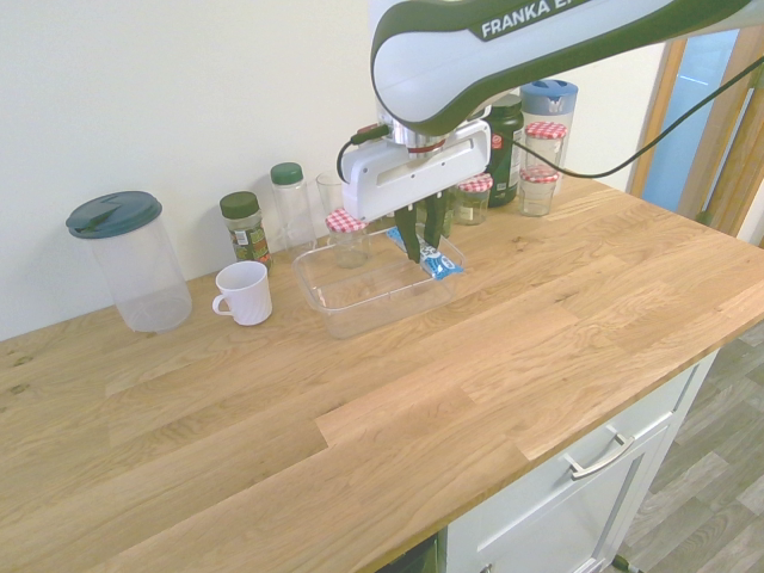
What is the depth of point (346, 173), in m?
0.509
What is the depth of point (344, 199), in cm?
54.1
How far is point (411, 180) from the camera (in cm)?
54.5
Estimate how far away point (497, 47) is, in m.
0.310
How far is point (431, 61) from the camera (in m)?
0.335
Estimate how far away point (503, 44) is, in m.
0.307
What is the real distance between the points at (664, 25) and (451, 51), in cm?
12.8
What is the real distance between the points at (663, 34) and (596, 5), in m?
0.041
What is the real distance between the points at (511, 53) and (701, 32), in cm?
10.7
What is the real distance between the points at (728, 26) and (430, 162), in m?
0.316
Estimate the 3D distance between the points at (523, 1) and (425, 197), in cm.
32.1
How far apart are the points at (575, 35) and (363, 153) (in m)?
0.262
